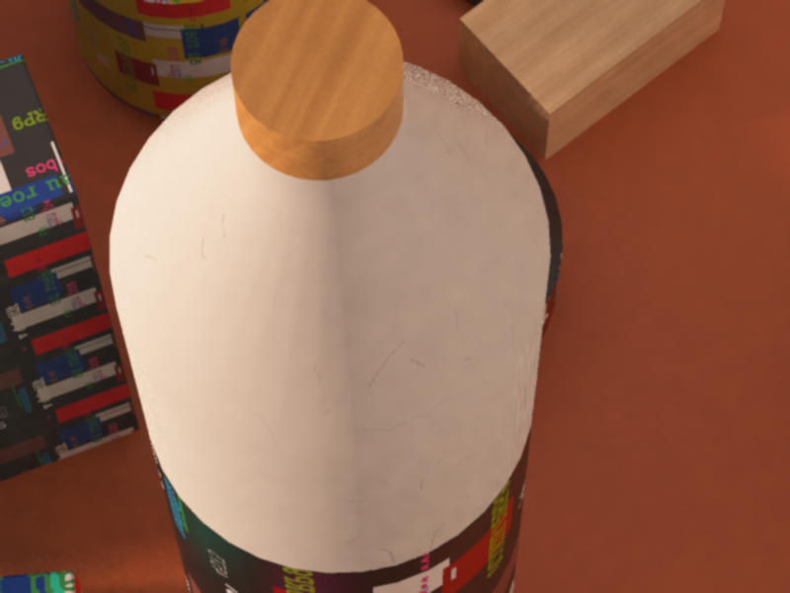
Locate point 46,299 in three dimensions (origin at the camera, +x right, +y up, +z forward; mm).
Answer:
(-86, -1, 684)

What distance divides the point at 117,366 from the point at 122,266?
0.638ft

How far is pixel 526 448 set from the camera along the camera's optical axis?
0.63 meters

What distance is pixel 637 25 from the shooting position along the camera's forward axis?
2.627 feet

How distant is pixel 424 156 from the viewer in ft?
1.67

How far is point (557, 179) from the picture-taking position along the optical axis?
81.6 centimetres

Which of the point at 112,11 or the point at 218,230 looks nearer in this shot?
the point at 218,230

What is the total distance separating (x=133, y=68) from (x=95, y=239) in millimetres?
53

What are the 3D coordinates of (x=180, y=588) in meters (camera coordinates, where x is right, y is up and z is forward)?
(-0.059, -0.081, 0.768)

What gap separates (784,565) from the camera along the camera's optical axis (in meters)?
0.77

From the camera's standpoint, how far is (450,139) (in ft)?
1.71

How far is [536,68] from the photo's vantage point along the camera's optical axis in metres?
0.80

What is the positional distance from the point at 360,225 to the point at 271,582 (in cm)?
14.6

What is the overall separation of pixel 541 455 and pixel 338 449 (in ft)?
0.83

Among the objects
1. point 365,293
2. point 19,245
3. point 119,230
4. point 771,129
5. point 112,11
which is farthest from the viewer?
point 771,129

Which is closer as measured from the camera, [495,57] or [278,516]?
[278,516]

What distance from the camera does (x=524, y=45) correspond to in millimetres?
798
